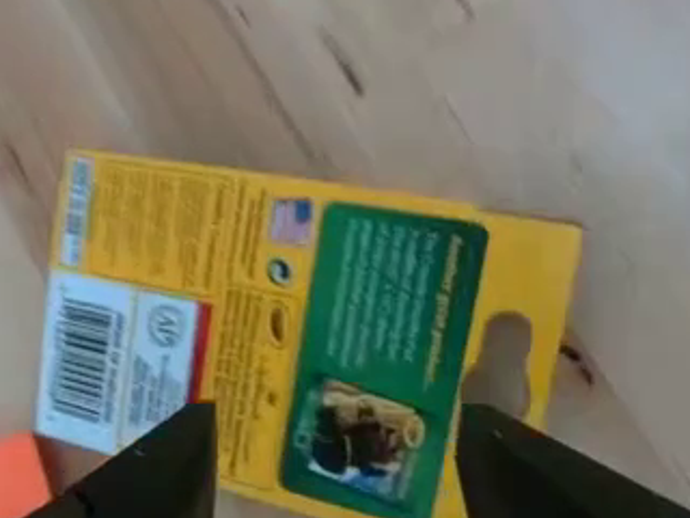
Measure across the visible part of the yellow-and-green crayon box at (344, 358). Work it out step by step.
True size: about 11.5 cm
Endpoints: (49, 302), (549, 397)
Apparent size = sqrt((549 - 49)^2 + (397 - 302)^2) = 509 px
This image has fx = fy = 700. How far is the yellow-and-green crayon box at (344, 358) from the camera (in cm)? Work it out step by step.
Depth = focal length * true size / apparent size = 700 * 11.5 / 509 = 15.8 cm
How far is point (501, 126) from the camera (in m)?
0.14
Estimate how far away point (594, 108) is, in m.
0.14
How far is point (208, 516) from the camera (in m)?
0.10
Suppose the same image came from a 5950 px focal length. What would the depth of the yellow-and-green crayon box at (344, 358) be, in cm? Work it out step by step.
Depth = focal length * true size / apparent size = 5950 * 11.5 / 509 = 134.4 cm
